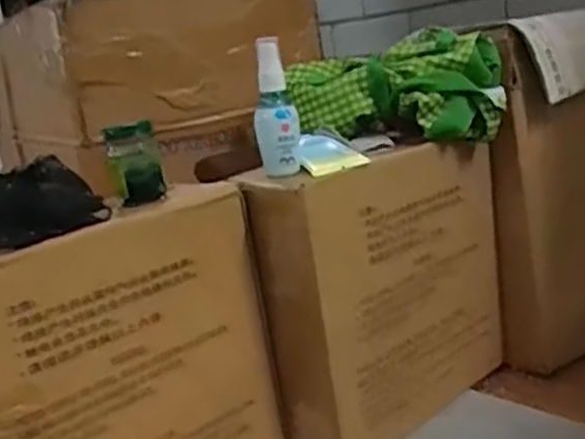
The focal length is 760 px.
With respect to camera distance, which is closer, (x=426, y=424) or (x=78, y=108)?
(x=426, y=424)

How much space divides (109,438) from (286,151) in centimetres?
28.5

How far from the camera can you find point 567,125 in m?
0.835

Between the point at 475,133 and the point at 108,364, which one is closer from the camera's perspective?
the point at 108,364

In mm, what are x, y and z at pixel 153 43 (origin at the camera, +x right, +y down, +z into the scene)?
(-159, -201, 874)

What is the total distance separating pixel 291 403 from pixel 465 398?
0.214 meters

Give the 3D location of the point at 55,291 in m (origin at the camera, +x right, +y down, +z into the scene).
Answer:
(-0.172, 0.053, 0.560)

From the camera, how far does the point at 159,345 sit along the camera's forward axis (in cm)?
63.3

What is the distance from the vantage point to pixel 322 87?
31.13 inches

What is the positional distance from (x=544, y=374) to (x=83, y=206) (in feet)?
1.826

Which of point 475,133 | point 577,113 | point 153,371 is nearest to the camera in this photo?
point 153,371

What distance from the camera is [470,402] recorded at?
80.6 centimetres

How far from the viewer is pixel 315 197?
0.638 metres

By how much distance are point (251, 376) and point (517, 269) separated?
1.075ft

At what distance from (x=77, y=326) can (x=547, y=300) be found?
0.510 m

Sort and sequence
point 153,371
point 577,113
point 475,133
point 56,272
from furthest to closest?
point 577,113 > point 475,133 > point 153,371 > point 56,272

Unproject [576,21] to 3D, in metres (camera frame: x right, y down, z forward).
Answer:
(0.313, -0.219, 0.833)

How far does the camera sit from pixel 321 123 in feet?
2.591

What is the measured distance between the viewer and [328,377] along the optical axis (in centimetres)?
67.5

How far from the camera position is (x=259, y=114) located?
0.686 meters

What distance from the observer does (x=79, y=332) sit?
0.578m

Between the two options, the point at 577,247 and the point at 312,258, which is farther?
the point at 577,247
